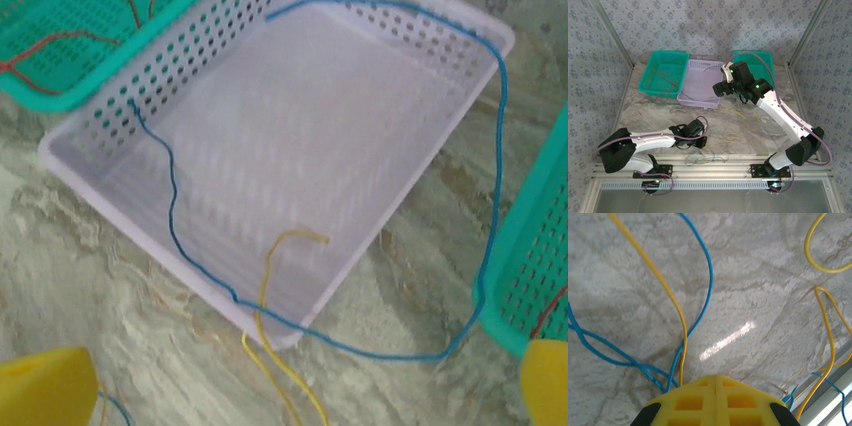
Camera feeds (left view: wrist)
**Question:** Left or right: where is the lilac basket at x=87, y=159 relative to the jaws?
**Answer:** Left.

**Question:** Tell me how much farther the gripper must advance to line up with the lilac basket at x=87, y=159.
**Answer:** 12 in.

